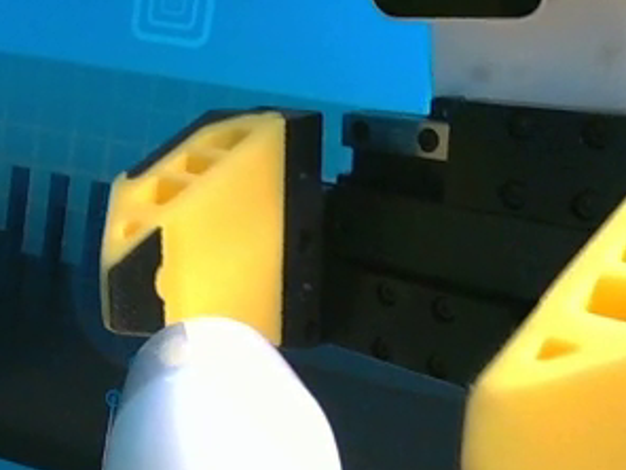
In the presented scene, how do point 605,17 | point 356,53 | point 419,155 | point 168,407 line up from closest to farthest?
point 168,407 → point 605,17 → point 419,155 → point 356,53

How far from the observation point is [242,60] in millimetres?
741

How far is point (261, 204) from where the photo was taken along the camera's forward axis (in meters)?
0.189

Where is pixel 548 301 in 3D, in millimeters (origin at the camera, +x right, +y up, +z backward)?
(33, -10, -122)

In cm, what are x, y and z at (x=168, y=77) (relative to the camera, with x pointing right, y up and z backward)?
(-13.4, 14.4, -75.3)

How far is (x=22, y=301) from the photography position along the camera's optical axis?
80.1 cm

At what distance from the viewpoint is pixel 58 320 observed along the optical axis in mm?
796

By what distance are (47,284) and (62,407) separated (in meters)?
0.126

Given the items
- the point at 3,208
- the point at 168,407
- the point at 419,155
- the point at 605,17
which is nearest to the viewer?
the point at 168,407

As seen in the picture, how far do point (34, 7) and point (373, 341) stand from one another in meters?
0.664

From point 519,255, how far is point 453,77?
0.144ft

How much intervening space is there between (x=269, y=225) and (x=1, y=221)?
67.2cm

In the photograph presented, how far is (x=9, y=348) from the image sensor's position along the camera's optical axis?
0.809 m

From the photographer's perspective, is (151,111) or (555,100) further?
(151,111)

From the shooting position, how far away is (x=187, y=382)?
0.226 ft

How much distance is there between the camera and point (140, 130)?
76.2cm

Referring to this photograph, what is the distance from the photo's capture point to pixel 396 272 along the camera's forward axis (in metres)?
0.210

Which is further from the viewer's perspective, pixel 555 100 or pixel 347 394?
pixel 347 394

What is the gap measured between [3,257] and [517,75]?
709 millimetres

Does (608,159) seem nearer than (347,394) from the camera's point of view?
Yes

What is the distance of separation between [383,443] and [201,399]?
27.91 inches

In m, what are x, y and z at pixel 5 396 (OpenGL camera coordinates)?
(-0.318, -0.167, -0.816)

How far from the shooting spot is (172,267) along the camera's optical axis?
16.7cm
